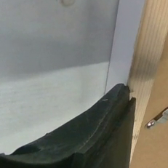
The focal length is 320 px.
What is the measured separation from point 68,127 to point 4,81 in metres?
0.06

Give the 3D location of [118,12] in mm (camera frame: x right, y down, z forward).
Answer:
(15, -32, 139)

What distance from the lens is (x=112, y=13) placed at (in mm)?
141

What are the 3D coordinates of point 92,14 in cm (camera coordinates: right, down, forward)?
(0.4, -3.0, 13.8)

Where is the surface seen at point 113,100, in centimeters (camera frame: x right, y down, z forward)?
(1.1, 0.6, 11.9)

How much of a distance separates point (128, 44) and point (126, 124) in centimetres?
3.5

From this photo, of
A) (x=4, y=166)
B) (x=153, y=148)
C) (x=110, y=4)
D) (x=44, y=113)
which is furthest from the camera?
(x=153, y=148)

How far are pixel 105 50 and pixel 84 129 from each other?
0.07 metres

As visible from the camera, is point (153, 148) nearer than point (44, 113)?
No

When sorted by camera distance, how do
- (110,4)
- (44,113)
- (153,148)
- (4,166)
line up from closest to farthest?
(4,166)
(110,4)
(44,113)
(153,148)

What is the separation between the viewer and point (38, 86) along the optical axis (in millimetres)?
160

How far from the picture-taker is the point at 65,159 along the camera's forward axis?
0.214 feet

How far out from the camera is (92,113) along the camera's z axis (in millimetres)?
108

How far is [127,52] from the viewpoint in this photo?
0.14m

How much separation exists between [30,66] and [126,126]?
0.168 ft

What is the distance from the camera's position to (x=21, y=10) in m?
0.13

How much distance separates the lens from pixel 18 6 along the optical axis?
4.96 inches

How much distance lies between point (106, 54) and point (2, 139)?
0.231 feet

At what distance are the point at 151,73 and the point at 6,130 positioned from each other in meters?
0.08

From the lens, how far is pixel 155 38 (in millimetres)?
137

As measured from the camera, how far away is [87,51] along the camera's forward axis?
15.3 cm
